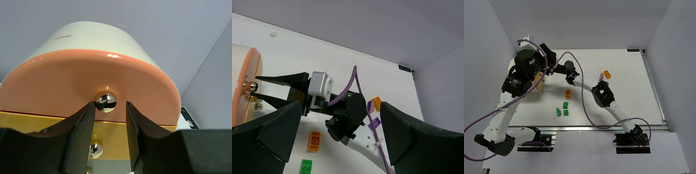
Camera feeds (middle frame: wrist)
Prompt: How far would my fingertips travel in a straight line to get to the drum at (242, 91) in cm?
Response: 21.5 cm

